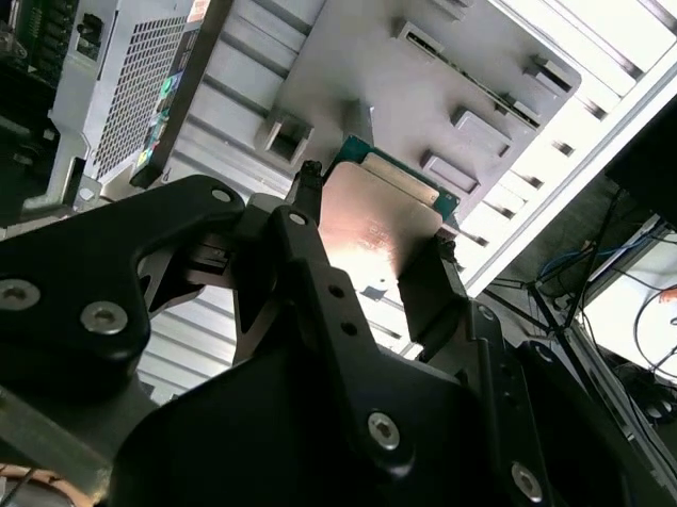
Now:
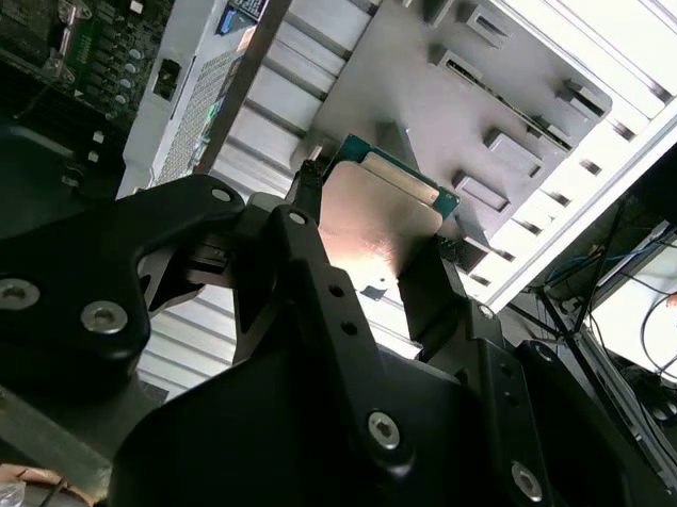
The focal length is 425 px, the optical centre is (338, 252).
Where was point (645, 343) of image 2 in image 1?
[638, 340]
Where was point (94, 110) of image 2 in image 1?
[48, 86]
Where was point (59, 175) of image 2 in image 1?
[11, 153]
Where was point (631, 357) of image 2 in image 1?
[625, 354]
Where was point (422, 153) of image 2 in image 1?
[387, 133]
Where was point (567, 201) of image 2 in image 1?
[540, 184]
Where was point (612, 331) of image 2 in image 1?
[605, 328]
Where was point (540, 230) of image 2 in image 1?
[513, 214]
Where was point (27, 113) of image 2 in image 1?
out of view
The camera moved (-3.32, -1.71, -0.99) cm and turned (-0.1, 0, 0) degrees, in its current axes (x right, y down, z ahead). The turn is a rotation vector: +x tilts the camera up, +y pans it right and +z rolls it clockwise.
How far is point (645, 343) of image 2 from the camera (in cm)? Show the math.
Match in image 1: (638, 340)
Lens distortion: small
Corrected for the turn = (638, 340) rotated by (0.1, 0, 0) degrees = (638, 339)
Disparity in x = 638 - 645 = -7 px, too small to triangulate
Depth: about 148.4 cm
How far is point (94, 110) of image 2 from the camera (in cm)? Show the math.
Match in image 1: (48, 86)
Lens distortion: small
Corrected for the turn = (48, 86) rotated by (0.1, 0, 0) degrees = (48, 85)
Disparity in x = 48 - 94 = -46 px
Pixels from centre = 48 - 338 = -290 px
Depth = (focal length * move right - pixels from centre * move ahead) / disparity = (425 * (-3.32) - (-290) * (-0.99)) / (-46) = (-1411 - 287.1) / (-46) = -1698.1 / (-46) = 36.9 cm
